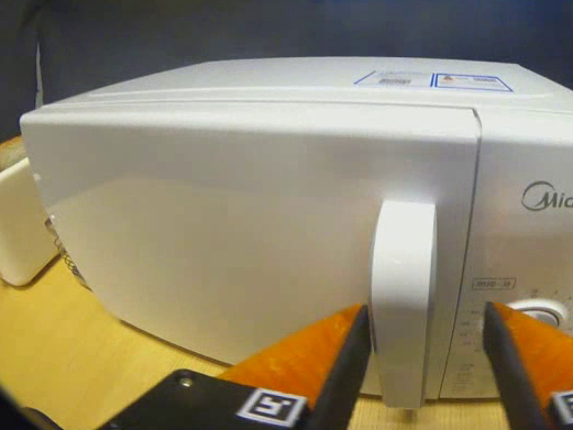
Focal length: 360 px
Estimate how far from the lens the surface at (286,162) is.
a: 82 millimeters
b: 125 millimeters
b
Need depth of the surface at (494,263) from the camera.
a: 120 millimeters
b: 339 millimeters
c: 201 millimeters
a
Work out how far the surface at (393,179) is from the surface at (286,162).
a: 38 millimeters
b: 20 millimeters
a
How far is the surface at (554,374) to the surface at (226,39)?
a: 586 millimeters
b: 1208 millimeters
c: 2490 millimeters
a
